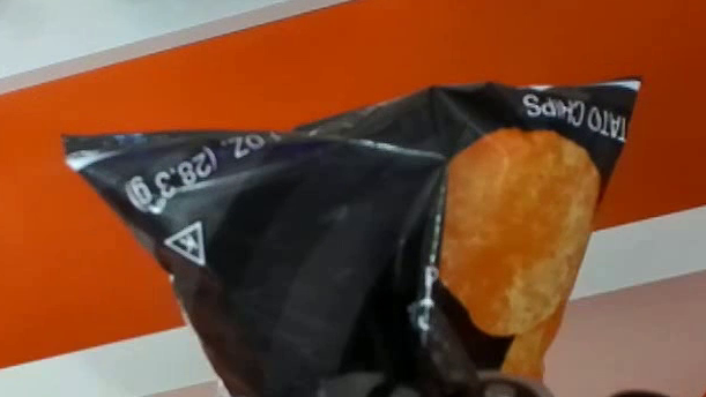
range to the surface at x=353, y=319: 15.0 cm.
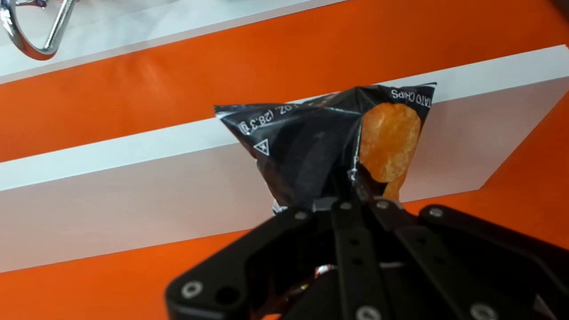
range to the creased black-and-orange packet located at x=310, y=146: 15.0 cm.
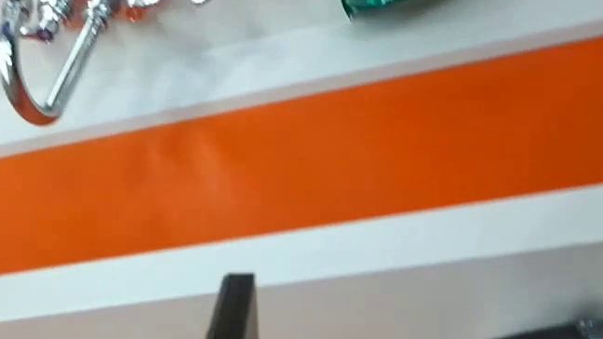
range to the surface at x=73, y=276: 30.0 cm.
